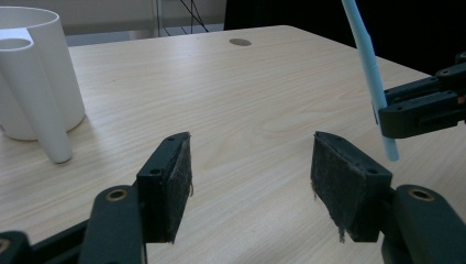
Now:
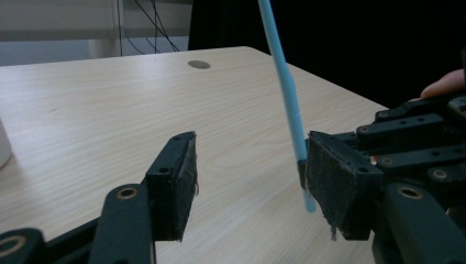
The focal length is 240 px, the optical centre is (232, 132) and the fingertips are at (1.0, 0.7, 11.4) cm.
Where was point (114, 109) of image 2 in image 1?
[165, 80]
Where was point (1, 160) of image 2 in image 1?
[78, 117]
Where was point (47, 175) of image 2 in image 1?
[115, 132]
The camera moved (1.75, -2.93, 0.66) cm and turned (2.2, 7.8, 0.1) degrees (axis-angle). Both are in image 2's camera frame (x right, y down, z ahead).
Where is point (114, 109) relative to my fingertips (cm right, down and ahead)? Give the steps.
In image 1: (165, 80)
Lens distortion: small
Corrected for the turn = (165, 80) rotated by (-2.2, -7.8, -0.1) degrees = (129, 87)
Disparity in y = 87 − 109 = -22 px
Pixels from centre = 87 − 132 = -45 px
Depth = (focal length × move down − pixels from centre × move ahead) ÷ disparity = (240 × (-2.93) − (-45) × 0.66) ÷ (-22) = (-703.2 − (-29.7)) ÷ (-22) = -673.5 ÷ (-22) = 30.6 cm
Right of the camera ≈ -15.2 cm
Down from the camera ≈ -3.0 cm
From the fingertips = (right, down, depth) − fingertips = (-15.2, -3.0, 30.6) − (1.0, 0.7, 11.4) = (-16.2, -3.7, 19.2) cm
If I closed now, would that point be between the fingertips? no
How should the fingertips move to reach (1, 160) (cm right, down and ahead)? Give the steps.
In image 1: (78, 117)
Lens distortion: small
Corrected for the turn = (78, 117) rotated by (-2.2, -7.8, -0.1) degrees = (27, 125)
Disparity in y = 125 − 160 = -35 px
Pixels from centre = 125 − 132 = -7 px
Depth = (focal length × move down − pixels from centre × move ahead) ÷ disparity = (240 × (-2.93) − (-7) × 0.66) ÷ (-35) = (-703.2 − (-4.62)) ÷ (-35) = -698.58 ÷ (-35) = 20.0 cm
Right of the camera ≈ -19.5 cm
Down from the camera ≈ 2.3 cm
From the fingertips = (right, down, depth) − fingertips = (-19.5, 2.3, 20.0) − (1.0, 0.7, 11.4) = (-20.5, 1.6, 8.6) cm
If I closed now, would that point be between the fingertips? no
